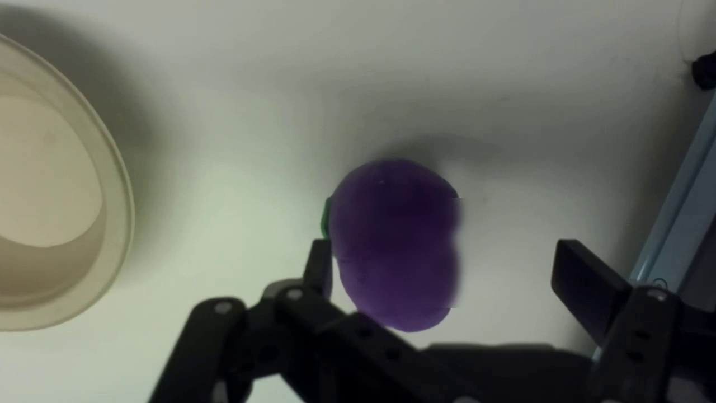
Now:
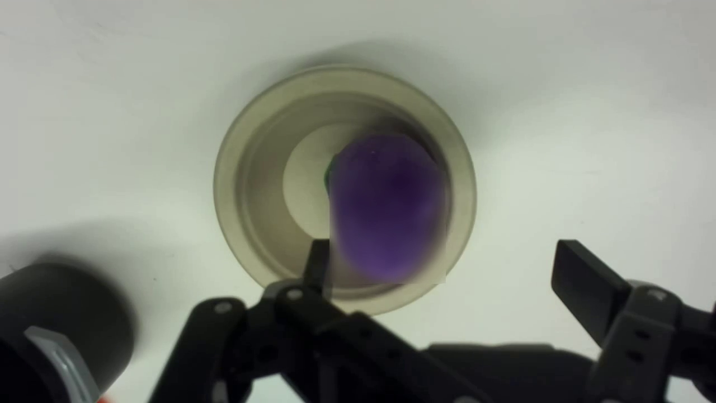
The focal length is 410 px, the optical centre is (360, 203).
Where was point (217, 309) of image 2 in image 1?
on the gripper
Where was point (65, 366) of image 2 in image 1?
out of view
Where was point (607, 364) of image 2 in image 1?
on the gripper
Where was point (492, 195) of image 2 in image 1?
[195, 257]
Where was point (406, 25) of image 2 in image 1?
[116, 46]
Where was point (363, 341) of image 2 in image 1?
on the gripper
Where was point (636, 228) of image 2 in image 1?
hidden
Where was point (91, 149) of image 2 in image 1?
out of view
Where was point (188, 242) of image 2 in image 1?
out of view
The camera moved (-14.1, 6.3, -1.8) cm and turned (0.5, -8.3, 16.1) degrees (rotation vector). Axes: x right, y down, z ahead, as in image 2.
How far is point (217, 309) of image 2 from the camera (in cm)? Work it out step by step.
In image 1: it moves with the camera, so can't triangulate
Depth by eye: about 10.6 cm
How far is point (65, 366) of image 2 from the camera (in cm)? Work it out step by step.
In image 1: out of view, so can't triangulate
Depth by eye: about 23.5 cm
